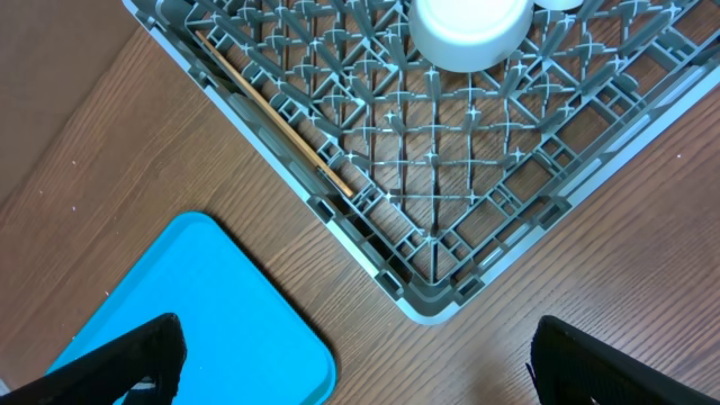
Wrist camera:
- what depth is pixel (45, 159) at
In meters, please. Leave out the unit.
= 0.557
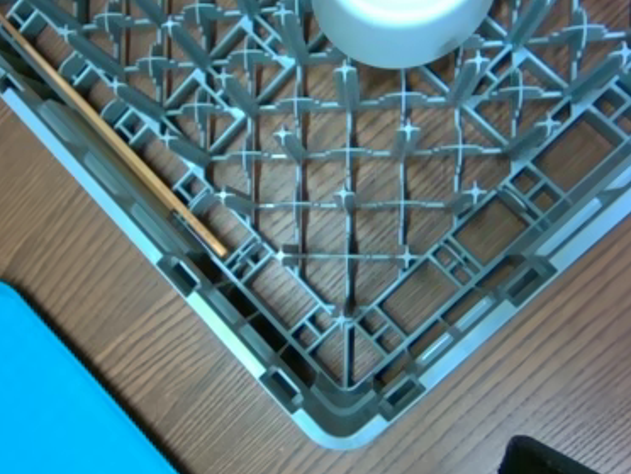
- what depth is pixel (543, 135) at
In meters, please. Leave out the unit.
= 0.397
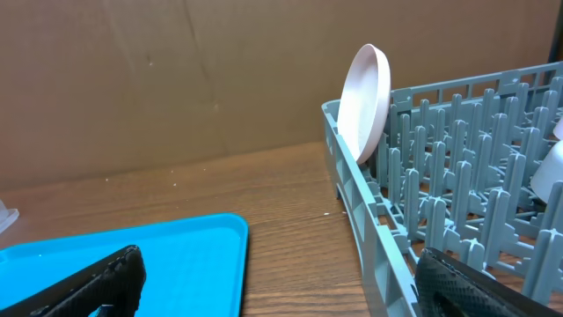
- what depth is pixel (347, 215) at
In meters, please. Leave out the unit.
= 0.391
